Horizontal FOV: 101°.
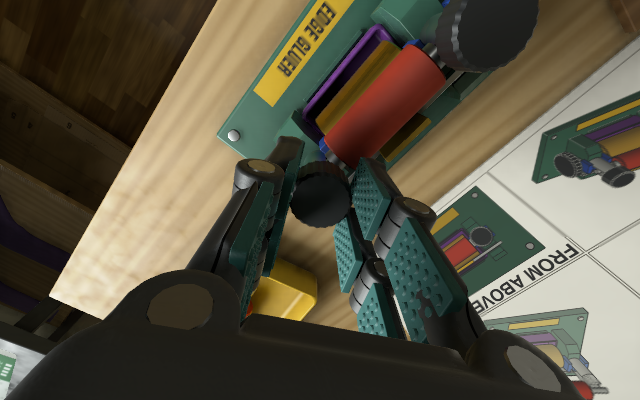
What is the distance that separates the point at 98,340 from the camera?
29mm

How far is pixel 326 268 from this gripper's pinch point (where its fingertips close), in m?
0.182

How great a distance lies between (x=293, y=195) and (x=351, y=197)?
0.095ft

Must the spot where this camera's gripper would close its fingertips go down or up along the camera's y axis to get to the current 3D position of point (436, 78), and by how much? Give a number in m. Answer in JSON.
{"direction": "up", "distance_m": 0.062}

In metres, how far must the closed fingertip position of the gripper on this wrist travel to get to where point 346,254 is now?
0.026

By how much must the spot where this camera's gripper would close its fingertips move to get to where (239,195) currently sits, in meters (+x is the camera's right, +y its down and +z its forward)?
(-0.024, -0.005, -0.052)

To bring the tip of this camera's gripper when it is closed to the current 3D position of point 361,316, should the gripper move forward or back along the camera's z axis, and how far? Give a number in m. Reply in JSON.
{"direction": "back", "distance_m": 0.028}

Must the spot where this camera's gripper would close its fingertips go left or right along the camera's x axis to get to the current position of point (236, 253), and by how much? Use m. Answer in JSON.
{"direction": "left", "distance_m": 0.016}

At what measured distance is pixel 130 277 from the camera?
0.299m

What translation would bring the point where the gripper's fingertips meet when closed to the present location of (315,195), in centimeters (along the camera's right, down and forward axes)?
(-0.2, -0.6, 0.1)

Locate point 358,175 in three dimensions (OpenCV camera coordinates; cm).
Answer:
(1.9, -1.2, 13.3)

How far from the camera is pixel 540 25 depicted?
0.191 m

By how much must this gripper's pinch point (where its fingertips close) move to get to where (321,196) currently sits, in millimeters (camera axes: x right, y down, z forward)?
(1, -5, 2)

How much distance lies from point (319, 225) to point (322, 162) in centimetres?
3.3

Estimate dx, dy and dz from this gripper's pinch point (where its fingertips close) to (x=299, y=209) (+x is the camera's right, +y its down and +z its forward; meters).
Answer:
(-0.011, 0.001, 0.005)

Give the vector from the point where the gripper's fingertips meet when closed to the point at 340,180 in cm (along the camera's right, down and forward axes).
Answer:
(1.0, -1.3, -0.2)

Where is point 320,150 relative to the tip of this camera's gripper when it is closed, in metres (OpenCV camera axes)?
(0.000, -0.036, 0.045)

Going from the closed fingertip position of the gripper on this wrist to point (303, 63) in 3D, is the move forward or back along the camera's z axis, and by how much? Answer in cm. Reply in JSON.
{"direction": "forward", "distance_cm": 6.1}

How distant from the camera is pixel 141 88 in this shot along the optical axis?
3.092 ft

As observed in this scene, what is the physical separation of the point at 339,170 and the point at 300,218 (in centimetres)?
3.2
